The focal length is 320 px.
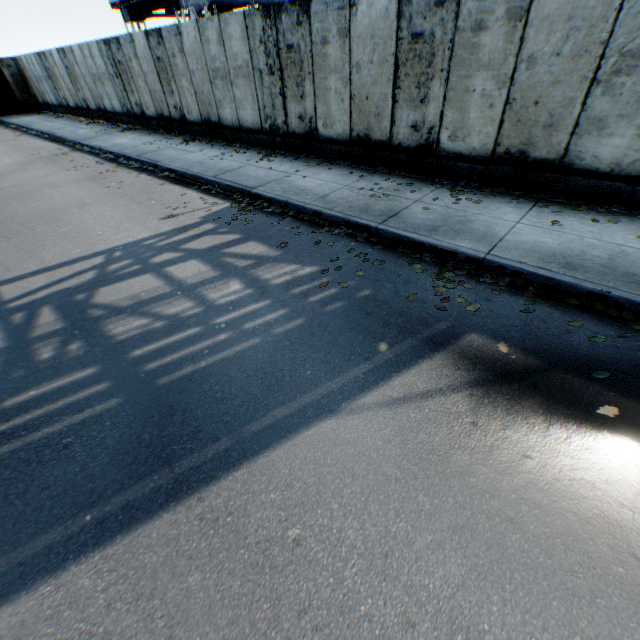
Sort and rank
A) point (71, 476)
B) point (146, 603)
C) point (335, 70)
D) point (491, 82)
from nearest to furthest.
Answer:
point (146, 603) → point (71, 476) → point (491, 82) → point (335, 70)

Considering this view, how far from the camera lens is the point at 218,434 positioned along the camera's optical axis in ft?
9.97

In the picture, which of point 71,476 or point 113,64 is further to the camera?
point 113,64

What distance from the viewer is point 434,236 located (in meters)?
5.38

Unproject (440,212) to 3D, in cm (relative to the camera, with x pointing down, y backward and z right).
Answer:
(-205, -610, 230)

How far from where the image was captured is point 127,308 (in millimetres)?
4695

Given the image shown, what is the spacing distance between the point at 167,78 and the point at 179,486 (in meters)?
15.5

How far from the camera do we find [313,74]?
8.35 metres

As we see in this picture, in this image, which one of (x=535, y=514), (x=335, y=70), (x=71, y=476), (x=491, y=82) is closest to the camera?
(x=535, y=514)

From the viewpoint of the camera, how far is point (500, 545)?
224 cm

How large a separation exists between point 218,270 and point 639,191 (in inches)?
285

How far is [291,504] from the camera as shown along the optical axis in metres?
2.53

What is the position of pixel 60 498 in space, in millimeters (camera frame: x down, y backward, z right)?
(1494, -2678, -2171)

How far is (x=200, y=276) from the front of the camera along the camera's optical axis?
5254 mm

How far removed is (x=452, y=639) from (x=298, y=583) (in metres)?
0.98

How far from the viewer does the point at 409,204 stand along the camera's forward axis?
6.50m

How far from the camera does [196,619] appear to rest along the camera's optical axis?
205 cm

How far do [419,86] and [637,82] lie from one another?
363 centimetres

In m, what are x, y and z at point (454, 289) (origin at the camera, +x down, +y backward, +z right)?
(-0.43, -4.55, 1.91)

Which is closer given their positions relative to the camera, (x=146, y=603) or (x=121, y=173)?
(x=146, y=603)

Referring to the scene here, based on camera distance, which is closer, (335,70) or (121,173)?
(335,70)

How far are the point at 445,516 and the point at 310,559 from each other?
1.04m

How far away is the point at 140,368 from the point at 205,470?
1654mm
